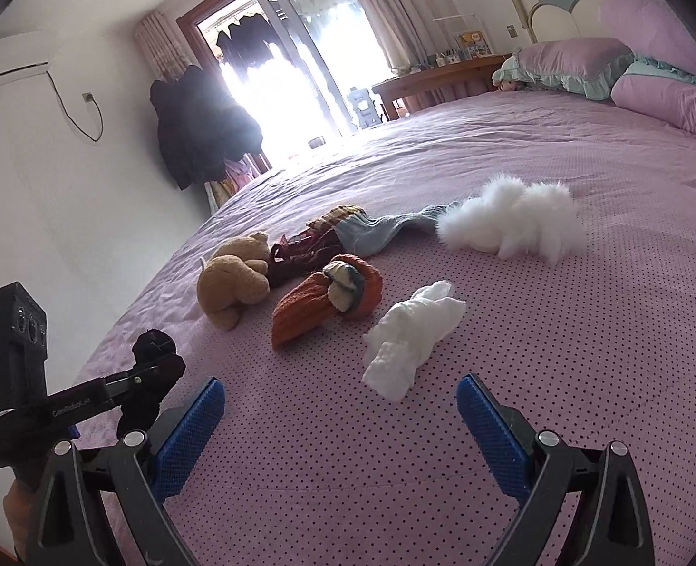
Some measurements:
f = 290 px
the crumpled white tissue at pixel x=412, y=343 to pixel x=261, y=513 straight line: 12.6 centimeters
further back: the crumpled white tissue at pixel x=412, y=343 or pixel x=387, y=535: the crumpled white tissue at pixel x=412, y=343
real distance pixel x=387, y=535 to pixel x=446, y=395: 7.8 centimeters
point-to-point distance pixel x=443, y=464–pixel x=479, y=500: 2.6 centimeters
camera range to pixel x=443, y=464: 11.1 centimeters
